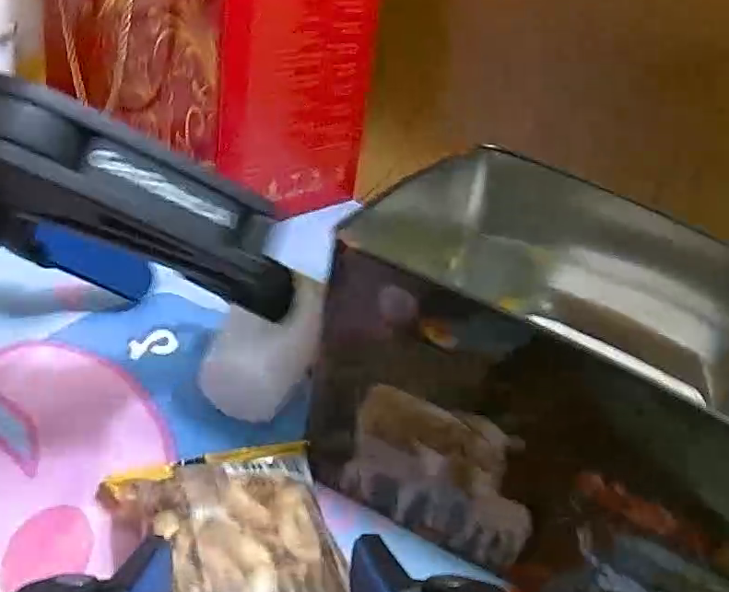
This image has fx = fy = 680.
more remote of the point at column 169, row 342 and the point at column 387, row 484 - The point at column 169, row 342
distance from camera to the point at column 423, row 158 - 16.8 in
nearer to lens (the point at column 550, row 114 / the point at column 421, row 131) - The point at column 550, row 114
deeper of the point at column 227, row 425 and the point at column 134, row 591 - The point at column 227, row 425
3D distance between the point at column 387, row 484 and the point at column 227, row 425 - 2.7 in
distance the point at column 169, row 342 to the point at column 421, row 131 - 8.6 in
